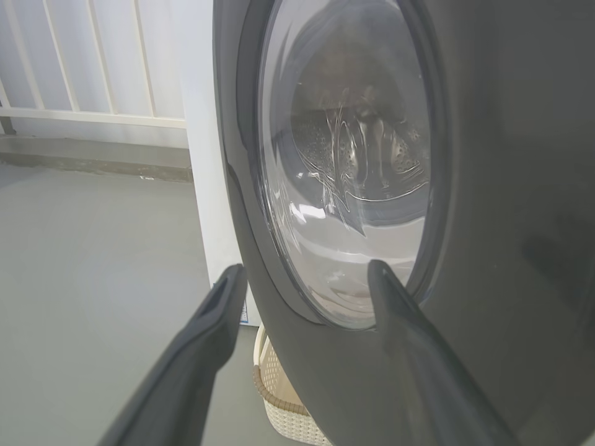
whats closer to the camera the point at 220,196 or the point at 146,121
The point at 220,196
What's the camera's distance to the point at 23,223?
96.6 centimetres
I want to know how far the point at 61,163 is from the camera.
122.2 centimetres
How far away does the point at 86,381 sit from the point where this was shot?
55.4 centimetres
